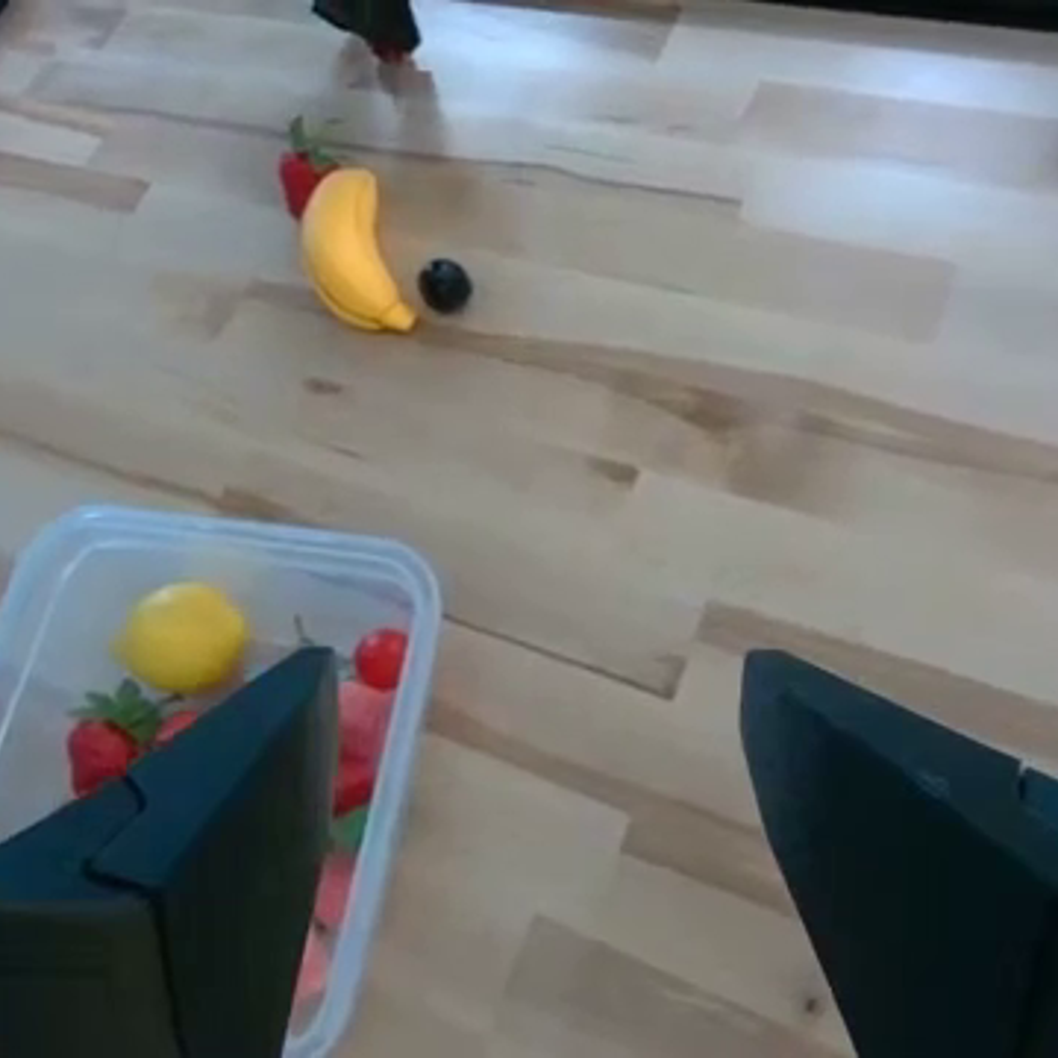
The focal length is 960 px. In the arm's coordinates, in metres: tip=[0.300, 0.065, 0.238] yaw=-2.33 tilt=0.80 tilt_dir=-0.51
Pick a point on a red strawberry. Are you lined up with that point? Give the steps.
Red strawberry: pixel (307, 171)
Going straight down, the gripper lands at: (689, 858)
Gap right in the image: about -0.157 m
Gap up in the image: about 0.324 m
Image right, in the arm's axes = (cos(yaw), sin(yaw)) = (cos(-2.33), sin(-2.33)) = (-0.688, -0.725)
Image up, in the arm's axes = (-sin(yaw), cos(yaw)) = (0.725, -0.688)
Move = gap right * image right + gap up * image up = -0.157 * (-0.688, -0.725) + 0.324 * (0.725, -0.688) = (0.343, -0.109) m
Goal = tip + move = (0.300, 0.065) + (0.343, -0.109) = (0.643, -0.044) m
Length of the move = sqrt(0.343^2 + (-0.109)^2) = 0.360 m
Lined up (within 0.02 m)? 0.360 >= 0.02, so no
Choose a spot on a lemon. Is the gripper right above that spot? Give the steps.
Lemon: pixel (189, 630)
Going straight down, the gripper lands at: (689, 858)
Gap right in the image: about -0.178 m
Gap up in the image: about 0.082 m
Image right, in the arm's axes = (cos(yaw), sin(yaw)) = (cos(-2.33), sin(-2.33)) = (-0.688, -0.725)
Image up, in the arm's axes = (-sin(yaw), cos(yaw)) = (0.725, -0.688)
Move = gap right * image right + gap up * image up = -0.178 * (-0.688, -0.725) + 0.082 * (0.725, -0.688) = (0.182, 0.073) m
Goal = tip + move = (0.300, 0.065) + (0.182, 0.073) = (0.482, 0.138) m
Length of the move = sqrt(0.182^2 + 0.073^2) = 0.196 m
Lined up (within 0.02 m)? 0.196 >= 0.02, so no
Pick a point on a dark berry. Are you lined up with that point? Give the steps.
Dark berry: pixel (445, 283)
Going straight down, the gripper lands at: (689, 858)
Gap right in the image: about -0.087 m
Gap up in the image: about 0.248 m
Image right, in the arm's axes = (cos(yaw), sin(yaw)) = (cos(-2.33), sin(-2.33)) = (-0.688, -0.725)
Image up, in the arm's axes = (-sin(yaw), cos(yaw)) = (0.725, -0.688)
Move = gap right * image right + gap up * image up = -0.087 * (-0.688, -0.725) + 0.248 * (0.725, -0.688) = (0.240, -0.108) m
Goal = tip + move = (0.300, 0.065) + (0.240, -0.108) = (0.540, -0.043) m
Length of the move = sqrt(0.240^2 + (-0.108)^2) = 0.263 m
Lined up (within 0.02 m)? 0.263 >= 0.02, so no
